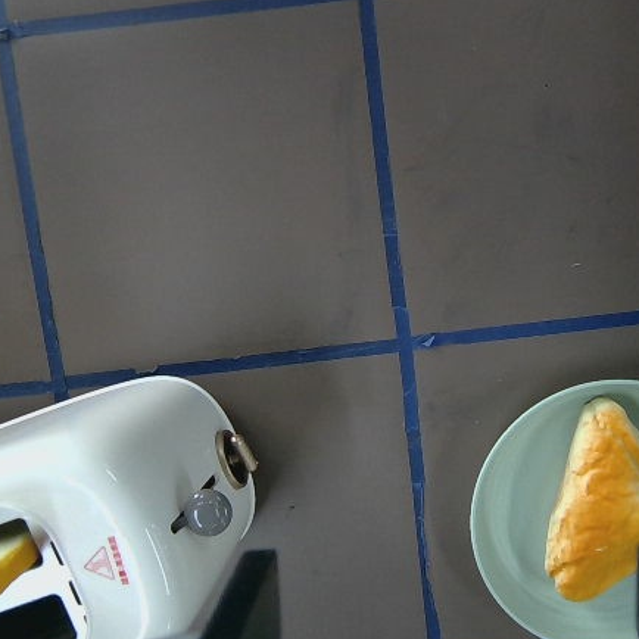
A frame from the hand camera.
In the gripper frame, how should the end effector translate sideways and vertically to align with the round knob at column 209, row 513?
Left: 110 millimeters, then down: 59 millimeters
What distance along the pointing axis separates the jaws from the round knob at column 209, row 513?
181 millimeters
